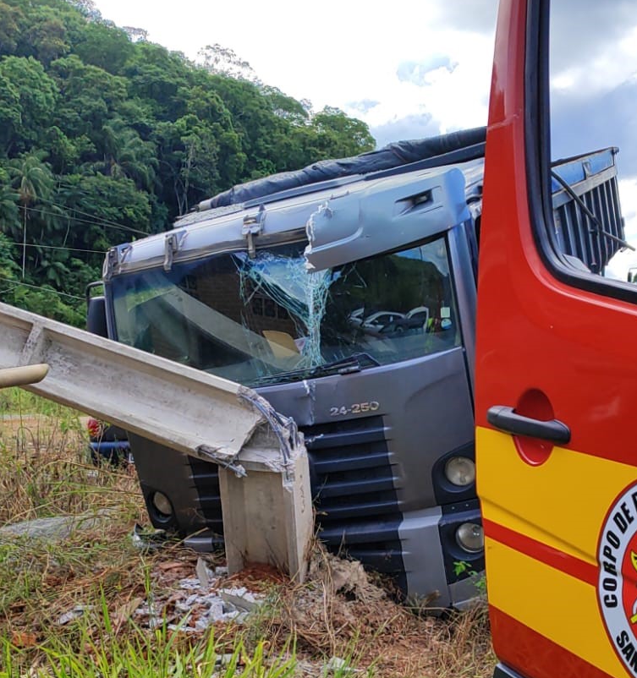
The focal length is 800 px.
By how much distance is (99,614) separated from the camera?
3.73 meters

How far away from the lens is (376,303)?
4280 millimetres

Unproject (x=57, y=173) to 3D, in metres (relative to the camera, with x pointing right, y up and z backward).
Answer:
(-14.36, 9.09, -44.17)

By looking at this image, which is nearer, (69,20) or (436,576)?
(436,576)

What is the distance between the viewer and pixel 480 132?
5.52 m

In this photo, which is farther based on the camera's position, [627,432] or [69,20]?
[69,20]

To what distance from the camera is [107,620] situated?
2.65m

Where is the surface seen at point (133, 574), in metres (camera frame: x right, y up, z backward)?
(-0.98, -1.25, -4.17)

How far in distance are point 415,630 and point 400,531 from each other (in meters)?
0.49

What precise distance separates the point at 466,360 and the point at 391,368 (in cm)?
38

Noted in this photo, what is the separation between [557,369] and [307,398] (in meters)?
2.83

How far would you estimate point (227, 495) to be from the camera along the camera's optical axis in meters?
4.07

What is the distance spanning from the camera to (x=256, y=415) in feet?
12.9

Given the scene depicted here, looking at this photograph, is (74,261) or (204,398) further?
(74,261)

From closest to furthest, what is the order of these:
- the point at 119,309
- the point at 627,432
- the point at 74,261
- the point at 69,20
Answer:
the point at 627,432, the point at 119,309, the point at 74,261, the point at 69,20

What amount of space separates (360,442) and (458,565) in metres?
0.78

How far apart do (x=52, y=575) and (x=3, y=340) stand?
4.32 ft

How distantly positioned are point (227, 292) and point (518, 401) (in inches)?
127

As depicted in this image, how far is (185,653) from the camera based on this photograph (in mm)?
3245

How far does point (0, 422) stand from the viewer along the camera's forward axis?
34.2ft

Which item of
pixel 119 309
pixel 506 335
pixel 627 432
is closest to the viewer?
pixel 627 432

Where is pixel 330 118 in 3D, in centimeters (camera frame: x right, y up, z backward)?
(62, 1153, -4216)

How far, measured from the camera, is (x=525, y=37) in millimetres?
1601
